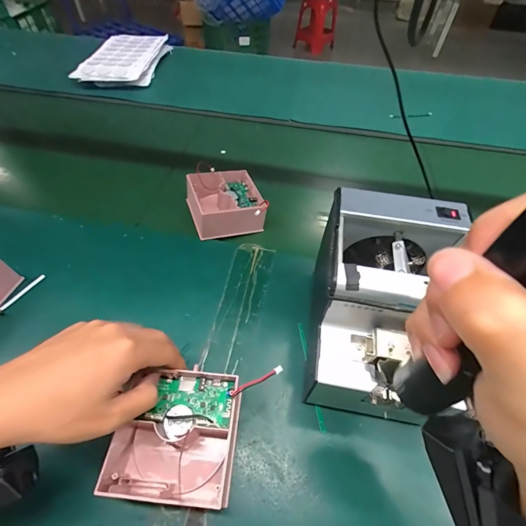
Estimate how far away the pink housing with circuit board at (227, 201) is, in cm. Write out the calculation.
Opposite edges: (186, 203), (268, 203)
Actual span ≈ 13.1 cm
Span in the image = 268 - 186 = 82 px
Focal length ≈ 300 px
Distance from the camera = focal length × actual span / span in the image = 300 × 13.1 / 82 = 47.9 cm
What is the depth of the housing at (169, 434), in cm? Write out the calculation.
Opposite edges: (175, 369), (158, 503)
Actual span ≈ 12.8 cm
Span in the image = √((175 - 158)² + (503 - 369)²) = 135 px
Distance from the camera = focal length × actual span / span in the image = 300 × 12.8 / 135 = 28.4 cm
